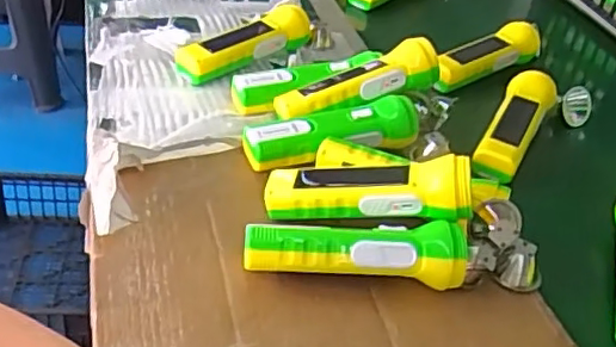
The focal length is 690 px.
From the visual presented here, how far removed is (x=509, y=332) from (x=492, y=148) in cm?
19.2

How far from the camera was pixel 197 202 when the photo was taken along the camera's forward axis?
22.52 inches

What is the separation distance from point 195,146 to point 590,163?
53.8 centimetres

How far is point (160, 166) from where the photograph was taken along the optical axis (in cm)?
60.0

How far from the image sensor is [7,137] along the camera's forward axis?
5.796 ft

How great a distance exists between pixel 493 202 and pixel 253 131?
209mm

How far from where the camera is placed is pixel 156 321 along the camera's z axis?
471mm

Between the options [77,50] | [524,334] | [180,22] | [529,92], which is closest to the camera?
[524,334]

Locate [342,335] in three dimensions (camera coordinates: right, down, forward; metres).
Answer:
(0.023, 0.113, 0.482)

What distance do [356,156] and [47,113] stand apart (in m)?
1.41

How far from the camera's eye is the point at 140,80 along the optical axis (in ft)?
2.27

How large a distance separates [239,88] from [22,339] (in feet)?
1.28

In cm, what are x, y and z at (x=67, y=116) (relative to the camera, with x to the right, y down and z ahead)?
(-63.0, -15.0, 178.4)

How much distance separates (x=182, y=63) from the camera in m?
0.70

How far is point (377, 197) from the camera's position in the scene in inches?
20.53

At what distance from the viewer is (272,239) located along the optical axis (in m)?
0.50

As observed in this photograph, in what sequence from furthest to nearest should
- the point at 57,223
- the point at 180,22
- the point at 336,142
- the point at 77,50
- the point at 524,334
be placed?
the point at 77,50, the point at 57,223, the point at 180,22, the point at 336,142, the point at 524,334

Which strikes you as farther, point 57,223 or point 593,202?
point 57,223

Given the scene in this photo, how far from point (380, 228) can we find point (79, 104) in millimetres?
1446

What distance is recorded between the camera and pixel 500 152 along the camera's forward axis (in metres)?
0.62

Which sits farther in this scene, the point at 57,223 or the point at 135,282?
the point at 57,223

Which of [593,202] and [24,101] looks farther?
[24,101]

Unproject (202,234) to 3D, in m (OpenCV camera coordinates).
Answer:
(-0.084, 0.048, 0.545)
